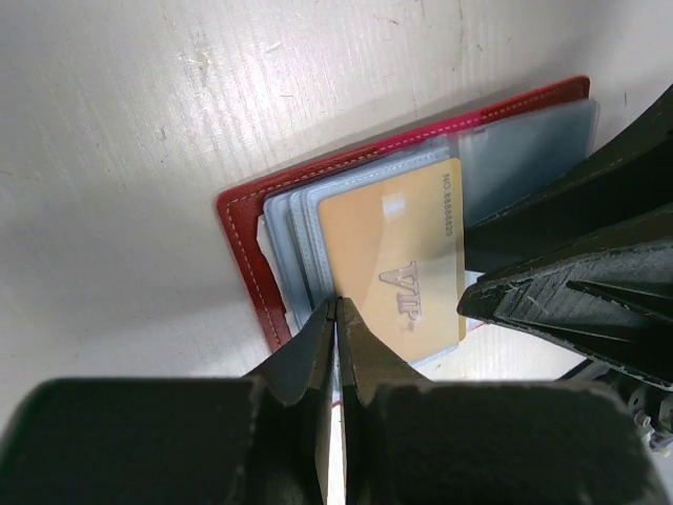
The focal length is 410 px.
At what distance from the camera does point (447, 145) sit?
0.148m

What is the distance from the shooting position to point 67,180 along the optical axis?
10.9 centimetres

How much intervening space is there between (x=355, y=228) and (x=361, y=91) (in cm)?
4.7

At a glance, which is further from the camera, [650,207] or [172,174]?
[650,207]

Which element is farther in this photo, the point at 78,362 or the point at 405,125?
the point at 405,125

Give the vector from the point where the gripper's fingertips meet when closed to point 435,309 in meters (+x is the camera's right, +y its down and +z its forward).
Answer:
(0.041, 0.004, 0.019)

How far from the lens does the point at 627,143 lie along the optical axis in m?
0.149

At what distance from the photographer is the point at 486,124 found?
0.162 metres

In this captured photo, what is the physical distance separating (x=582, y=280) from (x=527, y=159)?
58 millimetres

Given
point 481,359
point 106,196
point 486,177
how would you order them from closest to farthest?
1. point 106,196
2. point 486,177
3. point 481,359

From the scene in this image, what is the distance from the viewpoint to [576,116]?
17.0 centimetres

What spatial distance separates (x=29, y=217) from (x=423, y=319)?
135 millimetres

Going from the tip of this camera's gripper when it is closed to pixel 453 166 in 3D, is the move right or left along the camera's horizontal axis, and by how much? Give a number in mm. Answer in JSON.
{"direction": "right", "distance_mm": 42}

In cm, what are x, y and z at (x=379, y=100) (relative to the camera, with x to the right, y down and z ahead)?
(1.4, -5.6, 14.5)

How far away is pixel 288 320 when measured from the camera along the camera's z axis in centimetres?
15.3

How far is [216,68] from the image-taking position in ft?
0.387

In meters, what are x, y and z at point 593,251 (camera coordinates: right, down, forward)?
(0.078, -0.002, 0.125)

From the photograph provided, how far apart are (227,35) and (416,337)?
4.99 inches

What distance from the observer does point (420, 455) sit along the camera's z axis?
30 mm

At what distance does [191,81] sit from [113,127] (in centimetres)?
2.5

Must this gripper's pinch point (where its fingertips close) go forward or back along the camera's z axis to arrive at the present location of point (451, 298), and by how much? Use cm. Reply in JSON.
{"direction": "forward", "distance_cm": 2.0}

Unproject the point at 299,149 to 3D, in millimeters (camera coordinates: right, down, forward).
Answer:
(-13, -36, 137)

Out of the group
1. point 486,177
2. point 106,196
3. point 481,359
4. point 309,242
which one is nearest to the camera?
point 106,196

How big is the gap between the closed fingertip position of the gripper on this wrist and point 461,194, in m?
0.062

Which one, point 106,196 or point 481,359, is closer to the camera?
point 106,196

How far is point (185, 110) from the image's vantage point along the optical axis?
0.386 feet

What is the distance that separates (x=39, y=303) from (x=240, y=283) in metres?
0.057
